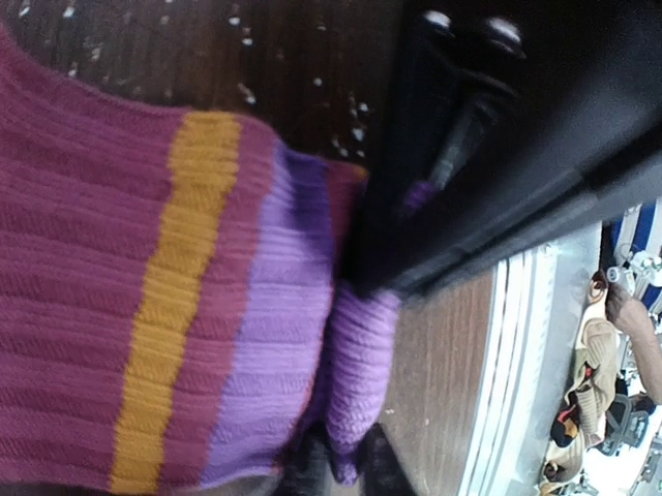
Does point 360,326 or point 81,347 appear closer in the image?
point 81,347

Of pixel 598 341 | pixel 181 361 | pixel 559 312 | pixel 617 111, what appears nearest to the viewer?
pixel 617 111

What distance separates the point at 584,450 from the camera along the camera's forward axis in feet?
1.39

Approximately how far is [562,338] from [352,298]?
36.6 cm

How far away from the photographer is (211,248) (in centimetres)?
6.2

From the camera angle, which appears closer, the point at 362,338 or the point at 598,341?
the point at 362,338

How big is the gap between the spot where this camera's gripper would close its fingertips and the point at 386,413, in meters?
0.03

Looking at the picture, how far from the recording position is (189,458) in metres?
0.06

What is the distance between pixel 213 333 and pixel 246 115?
48 mm

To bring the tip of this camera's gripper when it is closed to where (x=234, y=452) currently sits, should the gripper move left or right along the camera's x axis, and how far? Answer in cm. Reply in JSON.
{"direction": "left", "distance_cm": 2.5}

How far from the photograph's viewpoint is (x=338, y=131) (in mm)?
91

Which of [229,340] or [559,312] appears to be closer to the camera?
[229,340]

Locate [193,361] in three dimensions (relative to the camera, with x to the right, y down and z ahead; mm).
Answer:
(-28, 20, 62)

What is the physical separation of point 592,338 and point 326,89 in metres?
0.55

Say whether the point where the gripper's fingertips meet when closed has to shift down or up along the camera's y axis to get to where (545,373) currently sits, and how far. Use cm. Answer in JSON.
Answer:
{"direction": "down", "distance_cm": 6.3}

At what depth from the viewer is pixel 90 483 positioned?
0.162 feet

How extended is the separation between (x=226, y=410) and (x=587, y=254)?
19.58 inches

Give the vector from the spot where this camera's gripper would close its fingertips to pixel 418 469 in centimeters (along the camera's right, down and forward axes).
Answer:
(3.7, 5.1, 5.4)

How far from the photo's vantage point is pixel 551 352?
30.1 centimetres

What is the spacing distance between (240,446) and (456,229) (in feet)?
0.22

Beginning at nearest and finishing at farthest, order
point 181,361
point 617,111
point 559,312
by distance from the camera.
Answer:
point 617,111, point 181,361, point 559,312

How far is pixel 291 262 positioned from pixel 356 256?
16 mm

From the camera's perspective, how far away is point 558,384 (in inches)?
14.72

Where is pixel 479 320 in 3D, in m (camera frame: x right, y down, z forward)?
(0.071, 0.032, 0.166)

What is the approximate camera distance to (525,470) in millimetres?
351

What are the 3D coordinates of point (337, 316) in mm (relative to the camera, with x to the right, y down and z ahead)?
(-1, 14, 82)

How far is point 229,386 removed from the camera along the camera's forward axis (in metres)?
0.07
